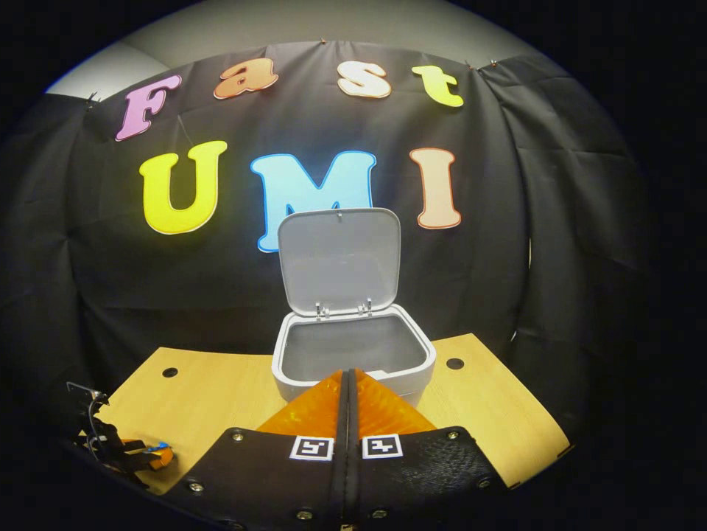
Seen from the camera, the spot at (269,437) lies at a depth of 5.9 cm.
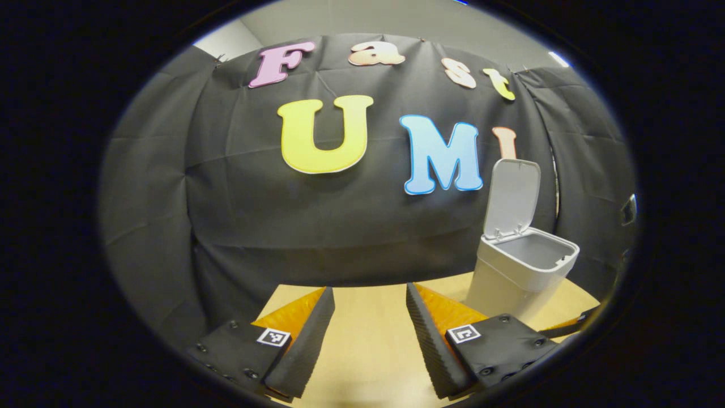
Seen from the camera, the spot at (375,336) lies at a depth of 38.1 cm.
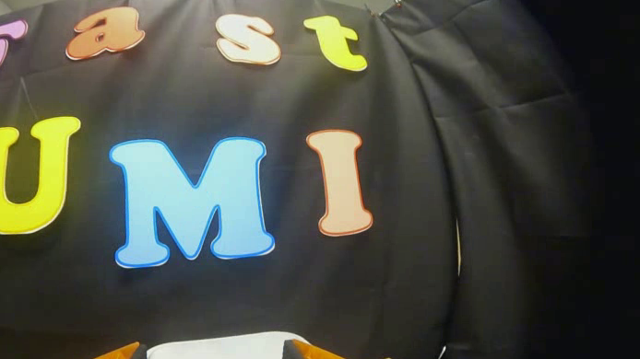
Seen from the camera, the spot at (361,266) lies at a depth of 72.9 cm.
